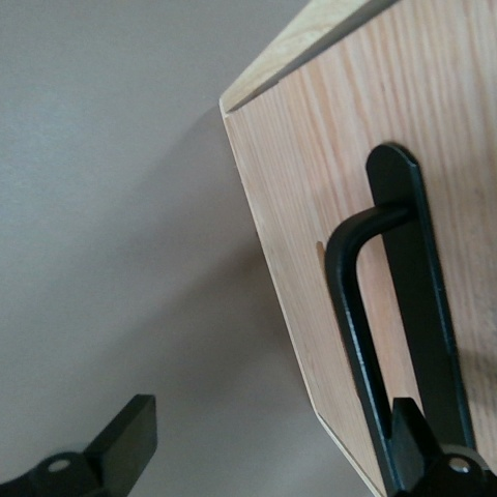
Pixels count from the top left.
Q: Find the distance between the handle located at 355,342 and the camera. In inches, please.
A: 6 inches
Q: wrist cam says up or down from the tool axis for the handle located at 355,342?
A: Up
Q: Is the handle located at 355,342 further left than the gripper is?
A: Nope
